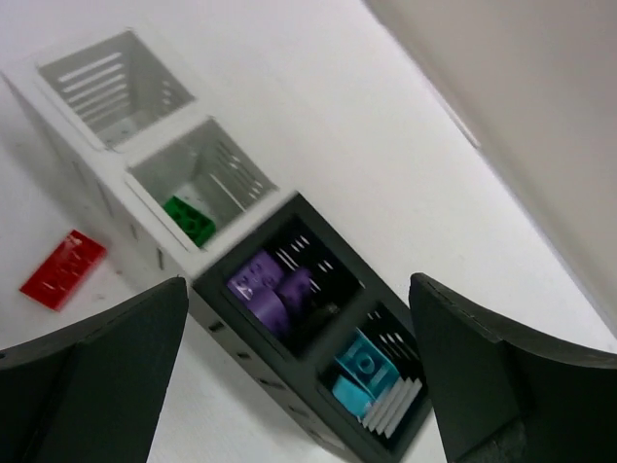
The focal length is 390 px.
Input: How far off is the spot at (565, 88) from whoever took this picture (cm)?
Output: 46.6
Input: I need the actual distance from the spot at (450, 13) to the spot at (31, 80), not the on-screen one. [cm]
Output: 50.7
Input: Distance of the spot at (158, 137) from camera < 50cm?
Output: yes
